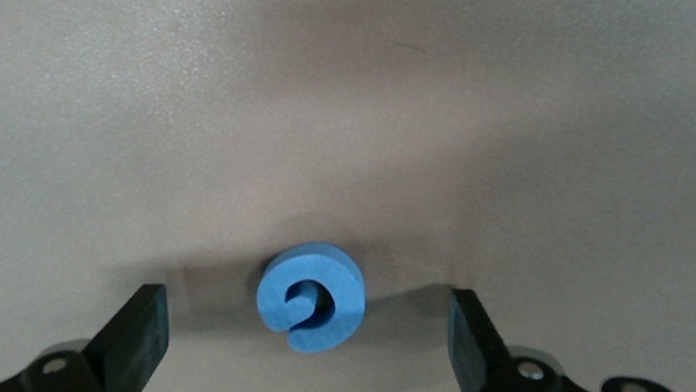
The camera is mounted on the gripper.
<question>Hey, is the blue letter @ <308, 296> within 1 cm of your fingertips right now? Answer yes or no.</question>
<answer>no</answer>
